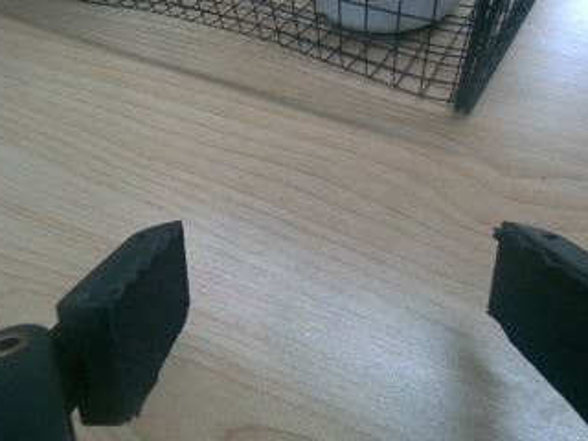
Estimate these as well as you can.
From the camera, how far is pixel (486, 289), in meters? approx. 0.123 m
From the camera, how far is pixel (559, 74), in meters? approx. 0.175 m
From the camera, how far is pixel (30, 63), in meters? approx. 0.237 m
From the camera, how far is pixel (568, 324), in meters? approx. 0.071 m
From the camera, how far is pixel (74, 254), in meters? approx. 0.151 m
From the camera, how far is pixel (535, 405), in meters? approx. 0.103 m
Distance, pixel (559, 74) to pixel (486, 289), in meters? approx. 0.117 m
